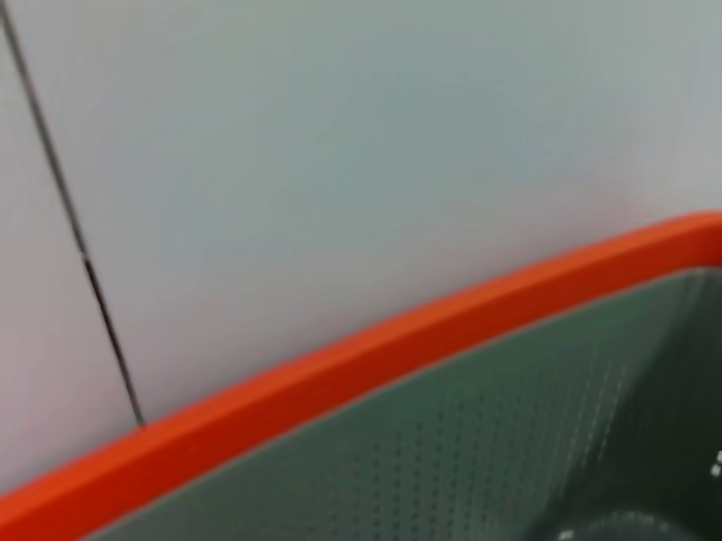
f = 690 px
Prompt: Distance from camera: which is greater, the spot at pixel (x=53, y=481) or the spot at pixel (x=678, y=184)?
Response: spot at pixel (x=678, y=184)

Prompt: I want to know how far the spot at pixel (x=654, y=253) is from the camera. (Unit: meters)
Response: 0.283

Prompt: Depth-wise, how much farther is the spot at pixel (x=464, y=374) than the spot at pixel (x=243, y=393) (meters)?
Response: 0.050

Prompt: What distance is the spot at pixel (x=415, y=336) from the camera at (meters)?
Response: 0.239

